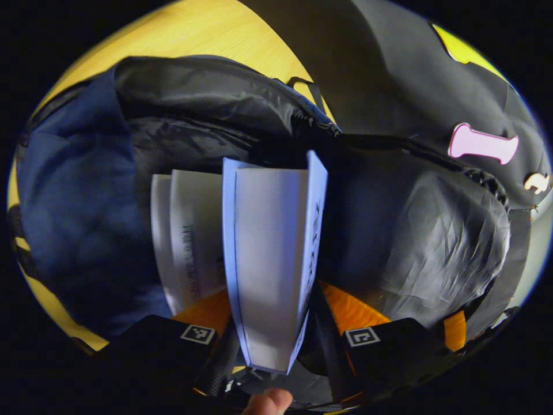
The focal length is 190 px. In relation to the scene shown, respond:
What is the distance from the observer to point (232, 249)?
0.078 m

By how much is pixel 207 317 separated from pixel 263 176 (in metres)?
0.089

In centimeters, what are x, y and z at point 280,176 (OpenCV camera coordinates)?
(0.2, -1.3, 6.8)

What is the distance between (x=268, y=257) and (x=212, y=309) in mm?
59

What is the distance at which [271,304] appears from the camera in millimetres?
79

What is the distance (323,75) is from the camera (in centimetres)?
30.7

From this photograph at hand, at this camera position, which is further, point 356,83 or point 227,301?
point 356,83

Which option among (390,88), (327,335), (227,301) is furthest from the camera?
(390,88)

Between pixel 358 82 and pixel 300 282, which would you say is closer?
pixel 300 282

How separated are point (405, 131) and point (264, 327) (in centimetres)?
57.3

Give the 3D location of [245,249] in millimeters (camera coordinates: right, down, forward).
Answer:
(-14, 21, 78)

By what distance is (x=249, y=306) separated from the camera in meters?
0.083

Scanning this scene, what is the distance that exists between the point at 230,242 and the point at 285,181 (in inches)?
1.49

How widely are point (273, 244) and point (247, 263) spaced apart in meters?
0.017

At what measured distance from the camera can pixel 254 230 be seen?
75mm

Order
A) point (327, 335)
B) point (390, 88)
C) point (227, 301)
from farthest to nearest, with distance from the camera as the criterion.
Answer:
point (390, 88) → point (227, 301) → point (327, 335)

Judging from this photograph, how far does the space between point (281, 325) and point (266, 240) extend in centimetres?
5.7

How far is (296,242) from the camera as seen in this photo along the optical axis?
7.0cm

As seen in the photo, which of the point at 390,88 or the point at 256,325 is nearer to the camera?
the point at 256,325

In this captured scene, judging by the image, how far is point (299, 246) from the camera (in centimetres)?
7.0

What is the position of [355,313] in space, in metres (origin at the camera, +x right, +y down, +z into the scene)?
(0.044, 0.068, 0.080)

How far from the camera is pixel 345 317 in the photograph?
0.253ft

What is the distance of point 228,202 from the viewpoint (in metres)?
0.073
